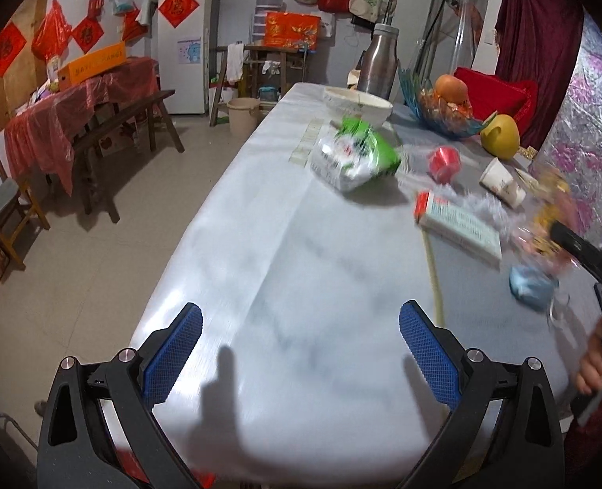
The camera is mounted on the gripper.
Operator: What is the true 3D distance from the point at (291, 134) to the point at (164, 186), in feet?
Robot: ~4.2 feet
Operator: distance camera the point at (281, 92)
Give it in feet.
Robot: ~6.0 feet
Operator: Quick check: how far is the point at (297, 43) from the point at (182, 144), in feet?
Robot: ~4.1 feet
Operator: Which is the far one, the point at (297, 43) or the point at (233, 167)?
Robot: the point at (297, 43)
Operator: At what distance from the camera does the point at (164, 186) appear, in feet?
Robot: ~4.2 feet
